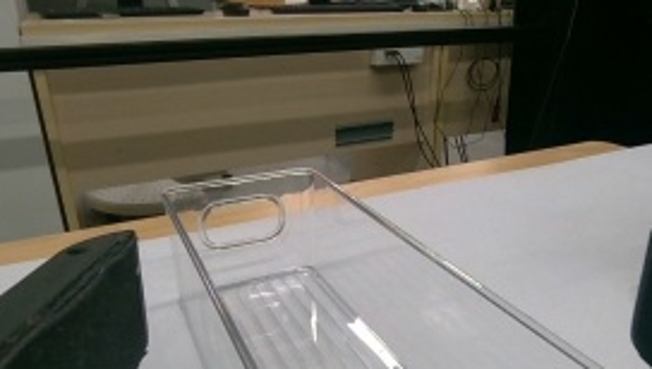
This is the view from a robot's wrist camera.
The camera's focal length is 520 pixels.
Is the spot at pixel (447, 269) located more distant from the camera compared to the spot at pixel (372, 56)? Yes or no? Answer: No.
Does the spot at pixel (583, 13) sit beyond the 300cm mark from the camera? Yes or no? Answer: No.
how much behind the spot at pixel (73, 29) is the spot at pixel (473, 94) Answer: 59cm.
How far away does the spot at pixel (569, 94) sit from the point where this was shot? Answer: 150cm.
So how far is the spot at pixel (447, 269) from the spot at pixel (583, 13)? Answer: 145cm.
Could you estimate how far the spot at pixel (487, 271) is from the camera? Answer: 36cm.
